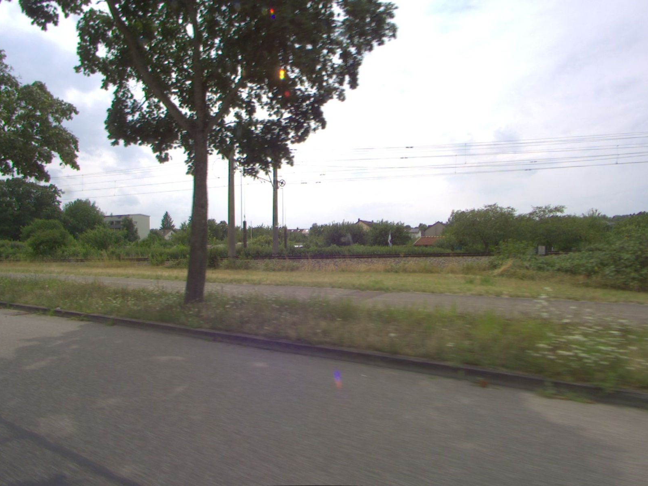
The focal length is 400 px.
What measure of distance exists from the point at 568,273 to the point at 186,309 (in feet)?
54.3

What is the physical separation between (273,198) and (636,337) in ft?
95.1

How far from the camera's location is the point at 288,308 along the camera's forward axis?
855 cm

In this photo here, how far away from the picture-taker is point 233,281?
1527cm

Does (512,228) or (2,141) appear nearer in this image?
(2,141)

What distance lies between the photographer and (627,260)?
16.4 m

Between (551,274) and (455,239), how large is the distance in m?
21.9

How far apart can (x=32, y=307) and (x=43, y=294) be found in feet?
2.22

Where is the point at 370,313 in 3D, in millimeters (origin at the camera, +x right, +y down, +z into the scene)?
(926, 1366, 8010)

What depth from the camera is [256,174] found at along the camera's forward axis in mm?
10492

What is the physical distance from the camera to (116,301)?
1007 cm

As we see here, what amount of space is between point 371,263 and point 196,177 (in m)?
14.4

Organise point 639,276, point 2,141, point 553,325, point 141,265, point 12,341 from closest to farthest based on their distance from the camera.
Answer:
1. point 553,325
2. point 12,341
3. point 2,141
4. point 639,276
5. point 141,265

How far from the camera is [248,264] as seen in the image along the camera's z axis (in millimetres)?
24383

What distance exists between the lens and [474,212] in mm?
40252

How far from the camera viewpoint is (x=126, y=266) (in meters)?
25.9

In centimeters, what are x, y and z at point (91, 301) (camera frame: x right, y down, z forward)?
(-599, 144, 1007)

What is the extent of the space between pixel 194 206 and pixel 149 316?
2569 millimetres

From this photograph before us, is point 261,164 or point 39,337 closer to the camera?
point 39,337

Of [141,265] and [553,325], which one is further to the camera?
[141,265]

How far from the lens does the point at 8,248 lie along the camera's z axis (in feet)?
164

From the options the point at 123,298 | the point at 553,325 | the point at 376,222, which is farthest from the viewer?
the point at 376,222

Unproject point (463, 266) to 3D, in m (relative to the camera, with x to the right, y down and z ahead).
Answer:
(7.19, 1.15, 20.71)
